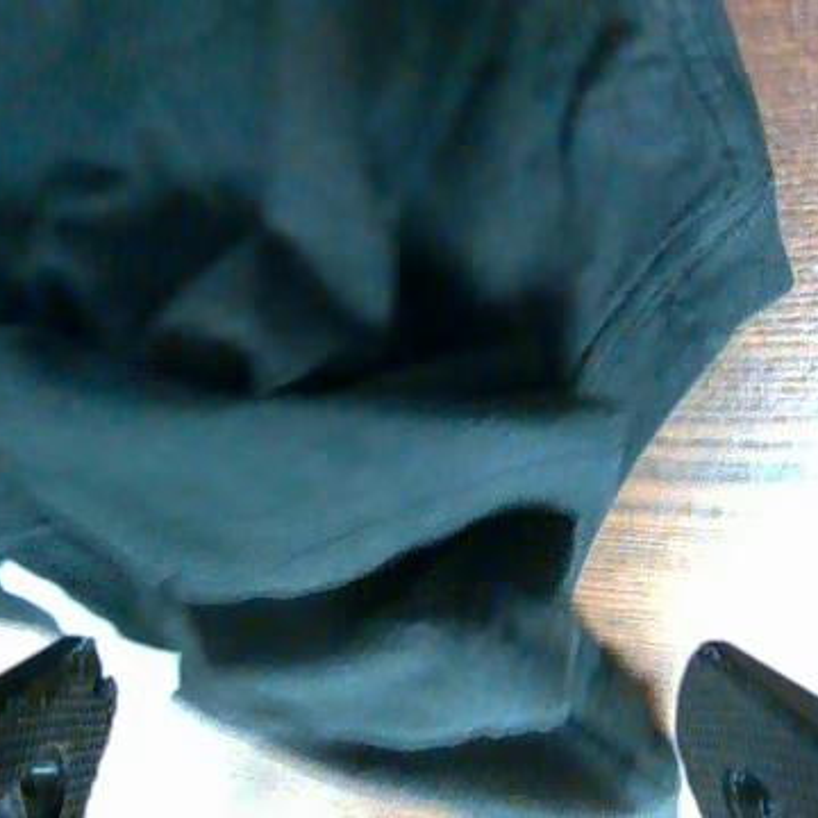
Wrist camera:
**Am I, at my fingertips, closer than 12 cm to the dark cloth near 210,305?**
Yep.

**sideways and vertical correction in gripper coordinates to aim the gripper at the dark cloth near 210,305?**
4.0 cm left and 2.4 cm up.

